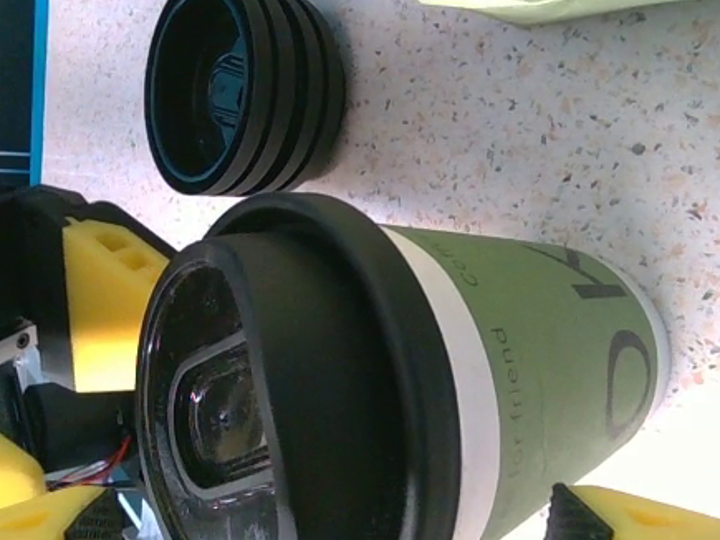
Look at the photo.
(1) Give the depth of the spot at pixel column 667, row 19 relative to the camera. [m] Roughly is fine.
Solution: about 0.18 m
(2) Report the depth value at the spot at pixel column 623, row 290. [m] Roughly is fine.
Solution: about 0.18 m
(3) how far away is the spot at pixel column 583, row 234 from the camera in this shot
[m] Roughly is fine.
Solution: about 0.20 m
